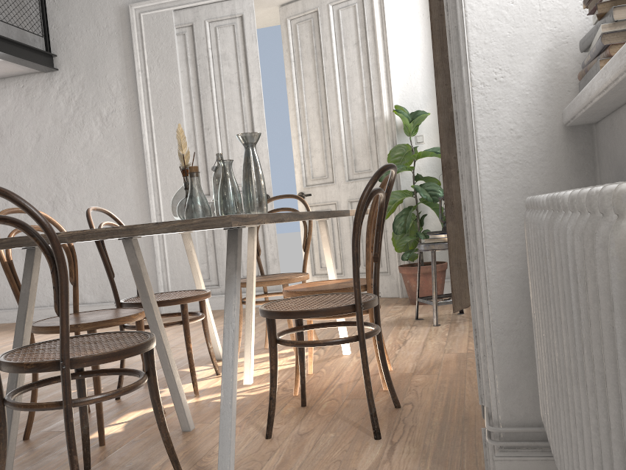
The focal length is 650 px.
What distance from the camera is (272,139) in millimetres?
47624

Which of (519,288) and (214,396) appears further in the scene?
(214,396)

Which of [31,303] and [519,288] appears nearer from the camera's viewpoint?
[519,288]

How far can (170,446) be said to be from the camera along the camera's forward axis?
197cm

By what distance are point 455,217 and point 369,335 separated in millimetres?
500

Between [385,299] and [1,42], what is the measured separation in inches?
159

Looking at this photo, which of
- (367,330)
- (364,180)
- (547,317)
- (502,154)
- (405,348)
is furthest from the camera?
(364,180)

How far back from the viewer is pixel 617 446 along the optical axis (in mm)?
573

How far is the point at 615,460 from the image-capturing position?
578 millimetres

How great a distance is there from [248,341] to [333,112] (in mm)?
3306

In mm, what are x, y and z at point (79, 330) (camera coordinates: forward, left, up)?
(2394, 859, -351)

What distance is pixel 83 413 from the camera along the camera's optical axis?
2.08 m

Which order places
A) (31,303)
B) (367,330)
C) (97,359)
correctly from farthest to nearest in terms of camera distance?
(367,330), (31,303), (97,359)

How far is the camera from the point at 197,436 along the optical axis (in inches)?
93.7

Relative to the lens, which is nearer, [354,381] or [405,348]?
[354,381]

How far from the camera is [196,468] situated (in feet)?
6.76

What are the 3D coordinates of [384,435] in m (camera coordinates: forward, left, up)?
(2.20, -0.24, -0.68)

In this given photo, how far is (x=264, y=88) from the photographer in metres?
46.3

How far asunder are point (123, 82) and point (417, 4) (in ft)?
9.25

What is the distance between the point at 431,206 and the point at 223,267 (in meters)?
2.04

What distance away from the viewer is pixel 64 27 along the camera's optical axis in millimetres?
6367

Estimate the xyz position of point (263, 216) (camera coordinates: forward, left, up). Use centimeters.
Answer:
(181, 14, 5)

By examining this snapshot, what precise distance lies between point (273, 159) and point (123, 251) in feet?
138
